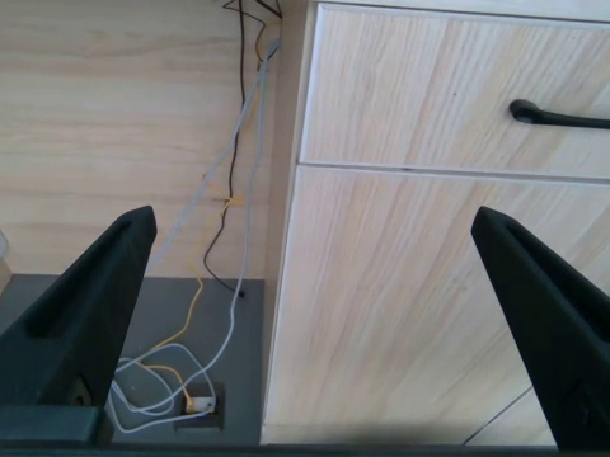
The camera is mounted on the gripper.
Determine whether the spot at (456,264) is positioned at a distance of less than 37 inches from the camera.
Yes.
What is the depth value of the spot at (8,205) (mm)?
988 millimeters.
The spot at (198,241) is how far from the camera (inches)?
42.8 inches.
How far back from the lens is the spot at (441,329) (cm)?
57.7 centimeters.
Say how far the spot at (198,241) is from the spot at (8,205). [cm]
45.4 centimeters.
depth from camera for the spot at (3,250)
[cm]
103.8 centimeters.
